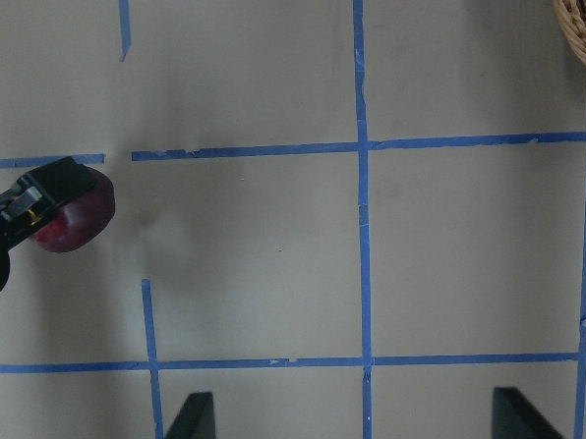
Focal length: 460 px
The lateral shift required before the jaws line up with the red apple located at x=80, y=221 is 22 cm to the left.
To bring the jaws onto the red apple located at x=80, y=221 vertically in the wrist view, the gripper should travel 4 cm up.
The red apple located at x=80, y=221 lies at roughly 40 cm from the camera.
